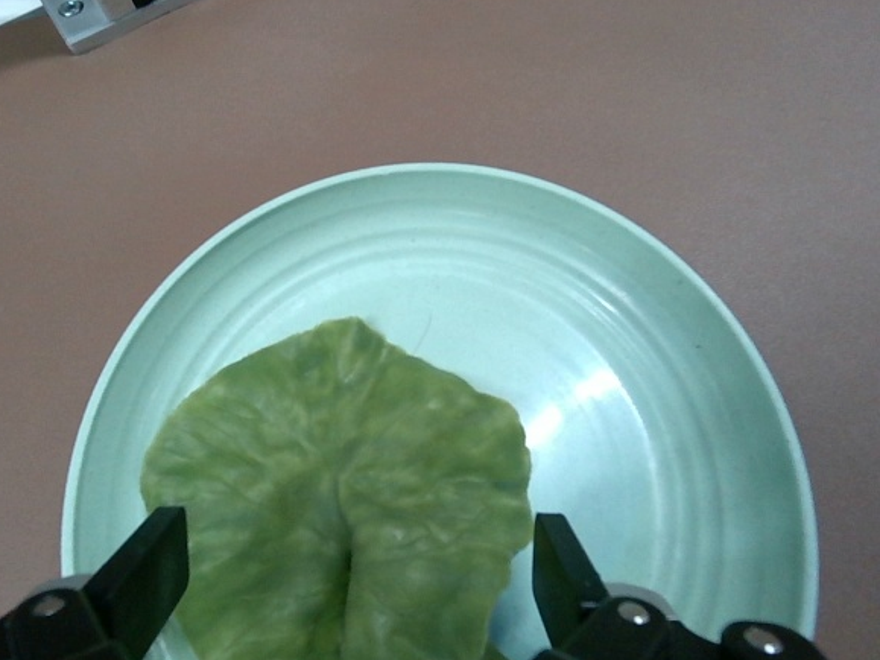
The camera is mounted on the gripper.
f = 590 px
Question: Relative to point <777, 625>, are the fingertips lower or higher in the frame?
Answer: Higher.

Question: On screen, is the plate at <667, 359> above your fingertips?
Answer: Yes.

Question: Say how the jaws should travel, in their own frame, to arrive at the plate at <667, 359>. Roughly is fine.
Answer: 93 mm to the right; 48 mm up; 19 mm forward.

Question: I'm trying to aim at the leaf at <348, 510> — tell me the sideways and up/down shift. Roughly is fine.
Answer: 3 mm to the left; 9 mm up.

